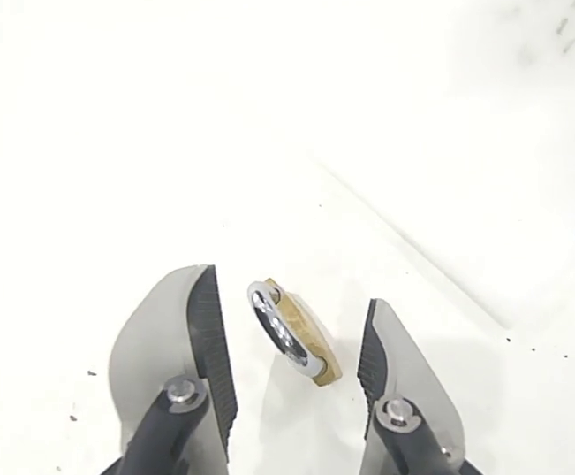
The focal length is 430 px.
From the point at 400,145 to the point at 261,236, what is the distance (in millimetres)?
75

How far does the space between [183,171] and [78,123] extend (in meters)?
0.072

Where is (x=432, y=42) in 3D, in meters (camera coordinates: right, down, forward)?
(0.067, -0.089, 0.207)

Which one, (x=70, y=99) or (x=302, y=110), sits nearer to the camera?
(x=302, y=110)

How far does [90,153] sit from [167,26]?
3.13 inches

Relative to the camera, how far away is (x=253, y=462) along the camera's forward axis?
172mm

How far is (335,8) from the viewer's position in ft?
0.736

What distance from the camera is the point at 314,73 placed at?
0.710 ft

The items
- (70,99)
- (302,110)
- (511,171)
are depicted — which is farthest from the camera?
(70,99)

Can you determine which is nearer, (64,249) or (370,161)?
(370,161)

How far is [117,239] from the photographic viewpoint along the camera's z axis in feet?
0.707

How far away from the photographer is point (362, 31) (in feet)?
0.712

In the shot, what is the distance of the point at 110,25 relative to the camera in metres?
0.254

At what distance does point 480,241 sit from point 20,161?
242 millimetres

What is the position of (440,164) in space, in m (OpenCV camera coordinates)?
(0.067, -0.031, 0.191)

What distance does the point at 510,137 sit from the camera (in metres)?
0.188

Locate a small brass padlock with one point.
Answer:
[297, 338]

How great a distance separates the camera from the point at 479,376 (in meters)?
0.163
